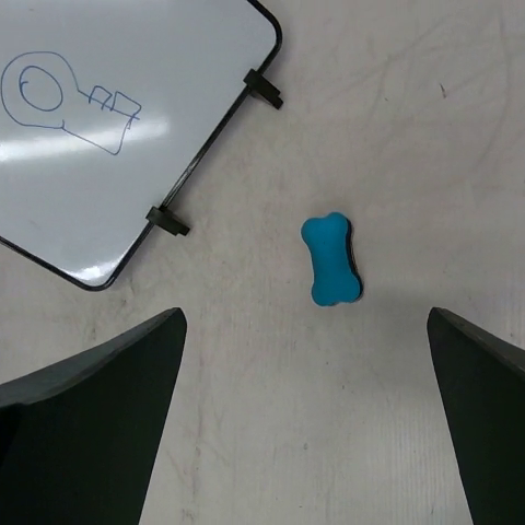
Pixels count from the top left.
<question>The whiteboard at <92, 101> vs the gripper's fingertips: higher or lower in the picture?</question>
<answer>higher</answer>
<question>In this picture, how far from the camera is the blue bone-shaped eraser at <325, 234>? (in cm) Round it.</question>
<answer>34 centimetres</answer>
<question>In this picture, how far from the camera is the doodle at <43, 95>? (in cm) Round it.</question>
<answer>35 centimetres</answer>
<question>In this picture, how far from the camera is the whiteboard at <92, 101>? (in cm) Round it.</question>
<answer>35 centimetres</answer>
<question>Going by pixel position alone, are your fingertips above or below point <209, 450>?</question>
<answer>above</answer>
